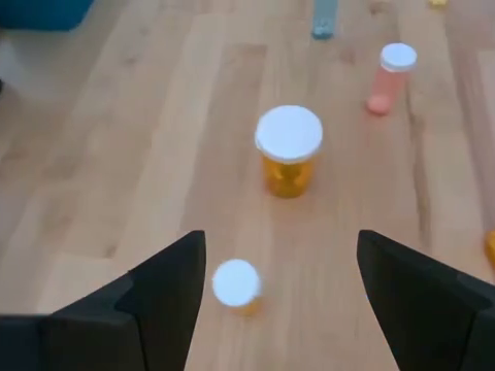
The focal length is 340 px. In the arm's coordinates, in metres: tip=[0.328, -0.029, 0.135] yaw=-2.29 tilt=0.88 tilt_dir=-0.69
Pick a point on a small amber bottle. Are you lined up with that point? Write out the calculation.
Small amber bottle: at (236, 285)
Where the gripper would land if lowered vertically: (276, 319)
Gap right in the image ≈ -0.023 m
Gap up in the image ≈ 0.008 m
Image right, in the arm's axes = (cos(yaw), sin(yaw)) = (cos(-2.29), sin(-2.29)) = (-0.659, -0.752)
Image up, in the arm's axes = (-sin(yaw), cos(yaw)) = (0.752, -0.659)
Move = gap right × image right + gap up × image up = -0.023 × (-0.659, -0.752) + 0.008 × (0.752, -0.659) = (0.021, 0.012) m
Goal = tip + move = (0.328, -0.029) + (0.021, 0.012) = (0.349, -0.017) m
Length of the move = √(0.021² + 0.012²) = 0.024 m
Lined up (within 0.02 m)? 0.024 ≥ 0.02, so no
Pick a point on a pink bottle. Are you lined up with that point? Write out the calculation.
Pink bottle: at (387, 76)
Where the gripper would land if lowered vertically: (276, 319)
Gap right in the image ≈ 0.094 m
Gap up in the image ≈ 0.173 m
Image right, in the arm's axes = (cos(yaw), sin(yaw)) = (cos(-2.29), sin(-2.29)) = (-0.659, -0.752)
Image up, in the arm's axes = (-sin(yaw), cos(yaw)) = (0.752, -0.659)
Move = gap right × image right + gap up × image up = 0.094 × (-0.659, -0.752) + 0.173 × (0.752, -0.659) = (0.068, -0.185) m
Goal = tip + move = (0.328, -0.029) + (0.068, -0.185) = (0.396, -0.214) m
Length of the move = √(0.068² + (-0.185)²) = 0.197 m
Lined up (within 0.02 m)? 0.197 ≥ 0.02, so no
